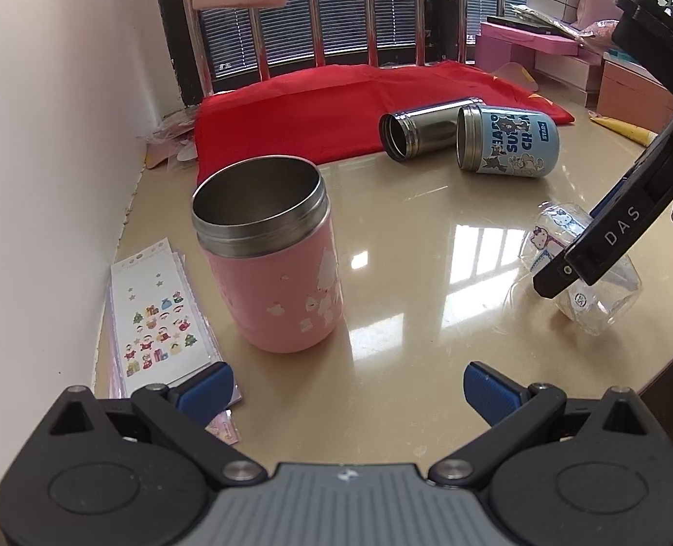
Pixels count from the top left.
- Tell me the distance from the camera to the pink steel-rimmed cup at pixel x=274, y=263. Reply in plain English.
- The depth at the pink steel-rimmed cup at pixel x=274, y=263 is 186 mm.
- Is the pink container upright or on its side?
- The pink container is standing upright.
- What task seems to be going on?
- A second gripper arm seems to be handling a clear cup lying on the table.
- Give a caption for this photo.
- A gripper's view of a glossy table with cups, sticker sheets and a red cloth near a window.
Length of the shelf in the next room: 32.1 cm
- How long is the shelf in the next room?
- 32.1 cm
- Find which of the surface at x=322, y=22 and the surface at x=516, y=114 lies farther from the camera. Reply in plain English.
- Of the surface at x=322, y=22 and the surface at x=516, y=114, the more remote from the camera is the surface at x=322, y=22.
